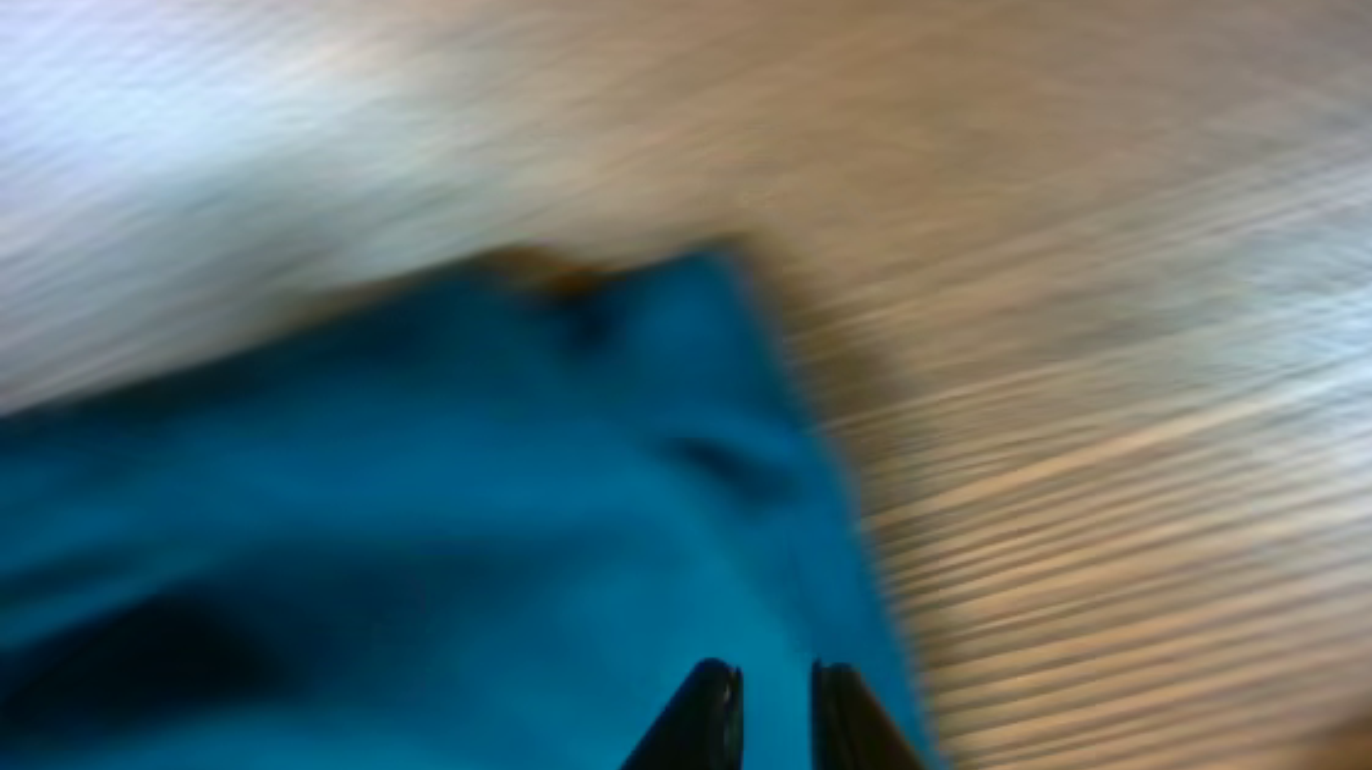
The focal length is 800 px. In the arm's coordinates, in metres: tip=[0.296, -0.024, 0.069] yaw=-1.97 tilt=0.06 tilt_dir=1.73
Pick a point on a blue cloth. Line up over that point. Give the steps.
Blue cloth: at (387, 546)
Going straight down, the gripper lands at: (795, 409)
Gap right in the image ≈ -0.094 m
Gap up in the image ≈ -0.039 m
Image right, in the arm's axes = (cos(yaw), sin(yaw)) = (cos(-1.97), sin(-1.97)) = (-0.389, -0.921)
Image up, in the arm's axes = (-sin(yaw), cos(yaw)) = (0.921, -0.389)
Move = gap right · image right + gap up · image up = -0.094 · (-0.389, -0.921) + (-0.039) · (0.921, -0.389) = (0.001, 0.102) m
Target = tip + move = (0.296, -0.024) + (0.001, 0.102) = (0.297, 0.078) m
Length of the move = √(0.001² + 0.102²) = 0.102 m
Lined up before moving (within 0.02 m)? 0.102 ≥ 0.02, so no
